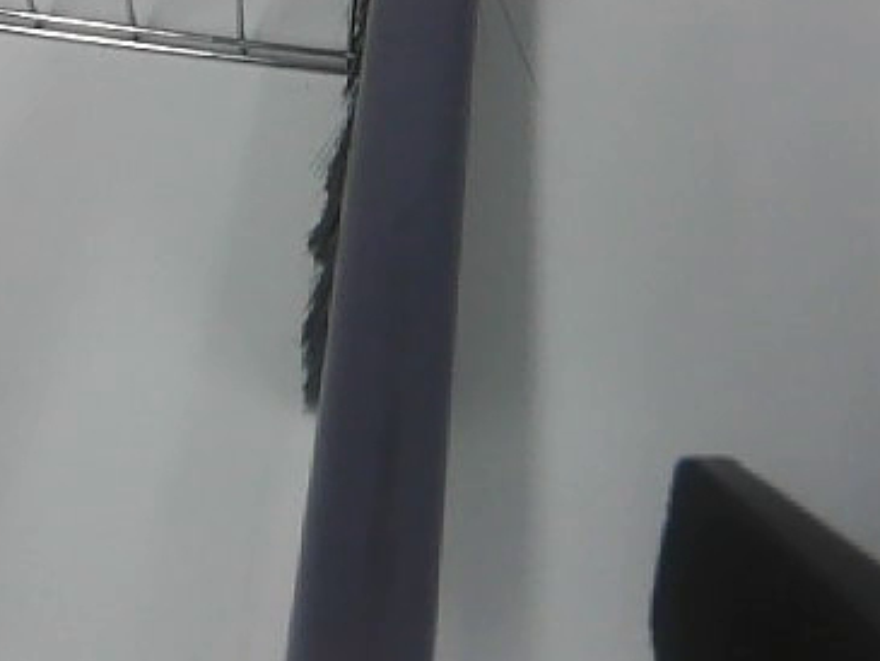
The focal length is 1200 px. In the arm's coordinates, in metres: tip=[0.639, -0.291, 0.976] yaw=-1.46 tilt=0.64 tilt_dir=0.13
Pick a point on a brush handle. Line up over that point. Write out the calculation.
Brush handle: at (396, 278)
Going straight down, the gripper lands at: (302, 561)
Offset right in the image ≈ 0.022 m
Offset up in the image ≈ 0.063 m
Image right, in the arm's axes = (cos(yaw), sin(yaw)) = (cos(-1.46), sin(-1.46)) = (0.111, -0.994)
Image up, in the arm's axes = (-sin(yaw), cos(yaw)) = (0.994, 0.111)
Move = offset right × image right + offset up × image up = 0.022 × (0.111, -0.994) + 0.063 × (0.994, 0.111) = (0.065, -0.015) m
Target = tip + move = (0.639, -0.291) + (0.065, -0.015) = (0.704, -0.306) m
Length of the move = √(0.065² + (-0.015)²) = 0.067 m
Lined up already (within 0.02 m)? 0.067 ≥ 0.02, so no
